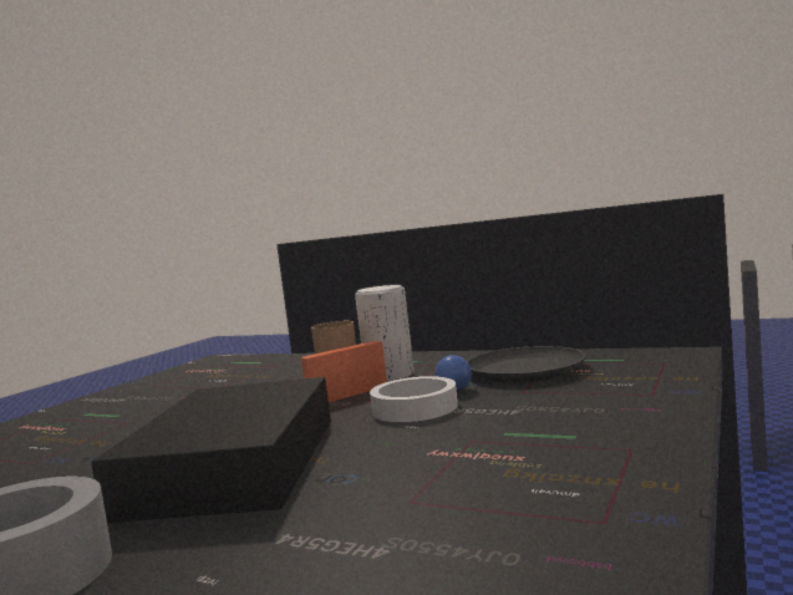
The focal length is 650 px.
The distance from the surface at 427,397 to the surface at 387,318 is 7.4 in.
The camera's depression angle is 6 deg.
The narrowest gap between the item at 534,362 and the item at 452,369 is 0.5 in.
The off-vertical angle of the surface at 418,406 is 0 deg.
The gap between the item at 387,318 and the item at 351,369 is 0.2 in.
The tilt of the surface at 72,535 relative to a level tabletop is 90 deg.
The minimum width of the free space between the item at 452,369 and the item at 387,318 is 3.0 in.
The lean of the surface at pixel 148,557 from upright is 90 deg.
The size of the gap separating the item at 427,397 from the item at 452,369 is 0.2 in.
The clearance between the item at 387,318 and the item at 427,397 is 3.3 in.
